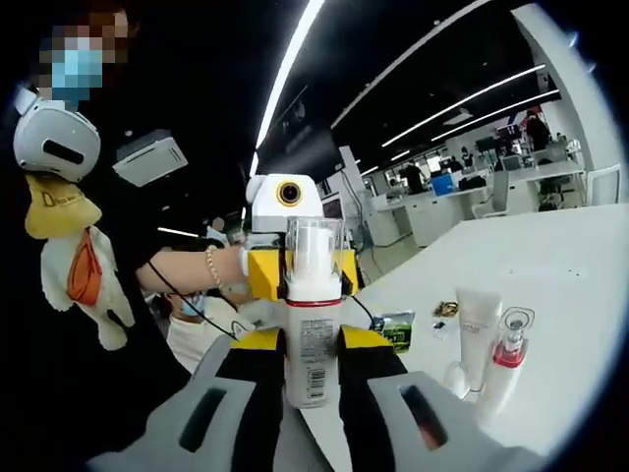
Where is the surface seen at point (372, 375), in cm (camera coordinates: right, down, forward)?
(2.4, 5.4, 6.5)

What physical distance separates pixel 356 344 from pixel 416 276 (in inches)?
26.22

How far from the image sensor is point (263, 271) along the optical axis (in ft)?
0.355

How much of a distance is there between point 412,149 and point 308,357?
597.4 cm

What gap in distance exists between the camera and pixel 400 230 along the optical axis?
3.868 m

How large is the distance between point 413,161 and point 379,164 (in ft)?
3.112

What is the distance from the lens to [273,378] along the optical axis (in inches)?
2.58

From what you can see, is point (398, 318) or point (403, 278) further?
point (403, 278)

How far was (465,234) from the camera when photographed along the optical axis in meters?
0.796

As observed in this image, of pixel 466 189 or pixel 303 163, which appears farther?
pixel 466 189

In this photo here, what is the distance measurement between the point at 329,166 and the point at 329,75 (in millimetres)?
2498

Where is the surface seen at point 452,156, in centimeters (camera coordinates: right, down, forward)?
(390.1, -219.9, 447.4)

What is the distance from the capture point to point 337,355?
0.098 metres

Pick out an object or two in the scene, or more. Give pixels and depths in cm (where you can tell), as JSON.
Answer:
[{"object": "white table", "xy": [570, 284]}, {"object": "white pump bottle", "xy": [312, 338], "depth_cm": 9.6}, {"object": "white tube", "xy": [476, 328], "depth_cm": 15.5}, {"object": "red collar", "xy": [506, 359]}, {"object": "plush toy", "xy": [75, 257]}]

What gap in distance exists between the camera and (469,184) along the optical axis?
79.06 inches

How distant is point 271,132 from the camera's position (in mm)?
905

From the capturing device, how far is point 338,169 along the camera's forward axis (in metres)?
0.646

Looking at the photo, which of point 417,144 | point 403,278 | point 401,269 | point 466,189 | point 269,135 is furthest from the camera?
point 417,144
